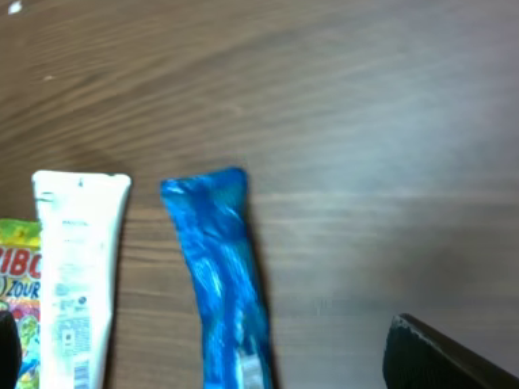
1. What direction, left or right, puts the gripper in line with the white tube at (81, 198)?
left
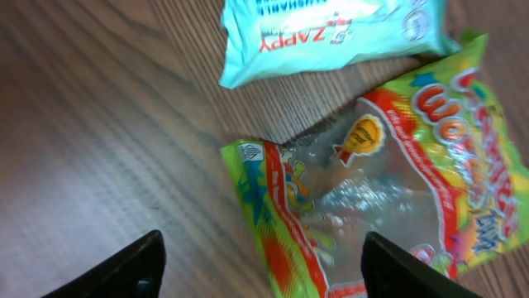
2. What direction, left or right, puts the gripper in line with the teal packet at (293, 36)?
right
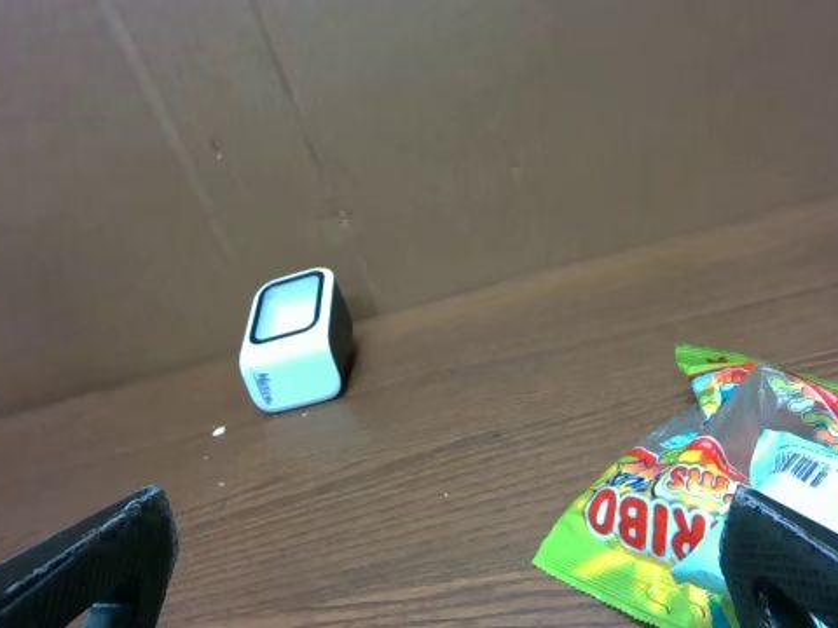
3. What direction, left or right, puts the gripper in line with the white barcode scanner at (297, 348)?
left
